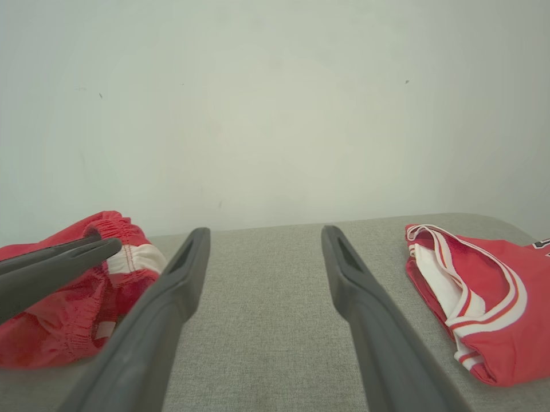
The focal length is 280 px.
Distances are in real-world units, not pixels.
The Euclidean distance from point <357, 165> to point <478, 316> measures 402 mm.
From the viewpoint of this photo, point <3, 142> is 583 mm away.
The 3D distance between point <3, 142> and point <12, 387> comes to 589 mm.
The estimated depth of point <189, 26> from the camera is 508 mm.
